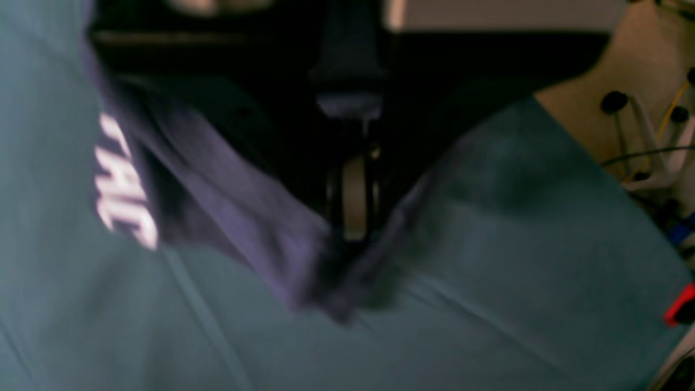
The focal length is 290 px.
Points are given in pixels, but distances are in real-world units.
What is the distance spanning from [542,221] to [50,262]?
0.40 metres

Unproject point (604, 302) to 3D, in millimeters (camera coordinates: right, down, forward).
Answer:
(277, 115, 317)

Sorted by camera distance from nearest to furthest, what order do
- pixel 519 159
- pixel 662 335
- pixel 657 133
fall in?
pixel 519 159 < pixel 662 335 < pixel 657 133

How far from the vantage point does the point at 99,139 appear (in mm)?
189

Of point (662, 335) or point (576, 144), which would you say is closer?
point (576, 144)

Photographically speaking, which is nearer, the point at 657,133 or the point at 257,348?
the point at 257,348

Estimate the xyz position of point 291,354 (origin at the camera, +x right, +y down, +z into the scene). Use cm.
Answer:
(-5.0, 14.5, 26.9)

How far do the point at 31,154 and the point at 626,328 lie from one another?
58.3 cm

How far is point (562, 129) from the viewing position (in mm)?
246

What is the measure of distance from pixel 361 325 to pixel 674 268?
0.37 m

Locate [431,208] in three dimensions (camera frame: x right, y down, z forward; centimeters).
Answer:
(7.2, 1.1, 24.9)

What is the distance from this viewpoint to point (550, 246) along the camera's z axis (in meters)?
0.28

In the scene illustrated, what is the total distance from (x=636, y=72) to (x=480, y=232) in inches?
56.07

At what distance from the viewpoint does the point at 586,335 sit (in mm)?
328

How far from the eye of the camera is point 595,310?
0.32 m

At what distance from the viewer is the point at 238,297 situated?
0.802ft

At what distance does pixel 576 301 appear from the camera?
0.31 m

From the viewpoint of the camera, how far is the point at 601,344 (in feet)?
1.11

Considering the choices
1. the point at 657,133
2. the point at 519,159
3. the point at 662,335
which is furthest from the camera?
the point at 657,133

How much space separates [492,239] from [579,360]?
214 millimetres

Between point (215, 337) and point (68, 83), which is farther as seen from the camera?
point (215, 337)

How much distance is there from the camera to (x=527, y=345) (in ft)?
1.03

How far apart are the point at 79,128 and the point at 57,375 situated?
0.686 feet
